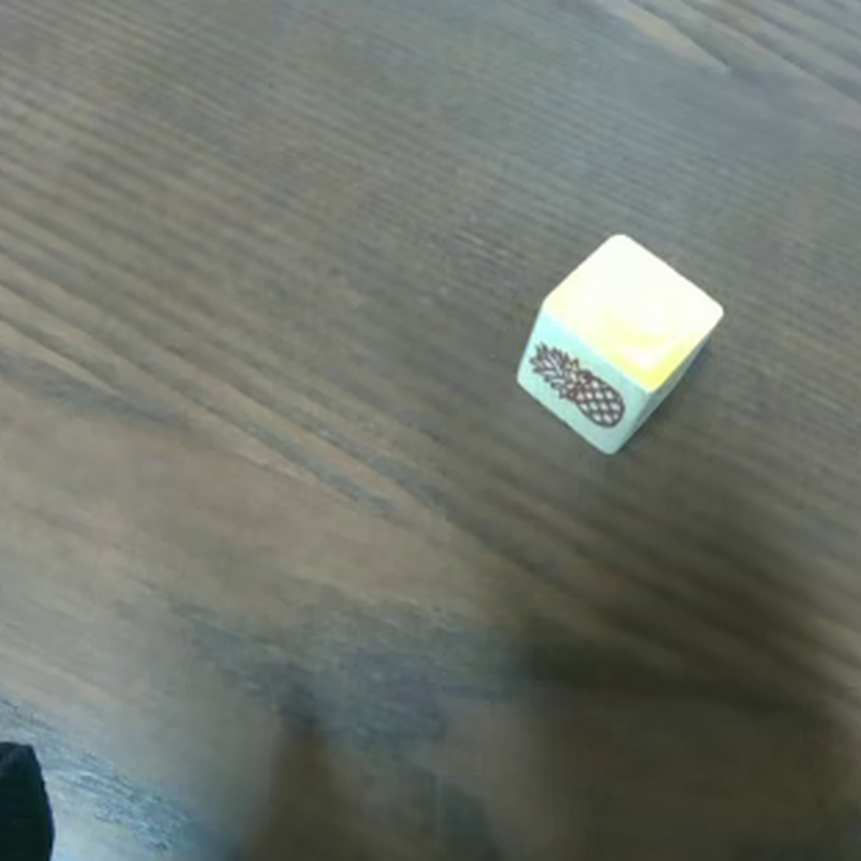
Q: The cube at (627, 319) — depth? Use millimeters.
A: I'd say 184 mm.
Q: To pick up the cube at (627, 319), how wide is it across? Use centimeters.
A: About 3.1 cm.
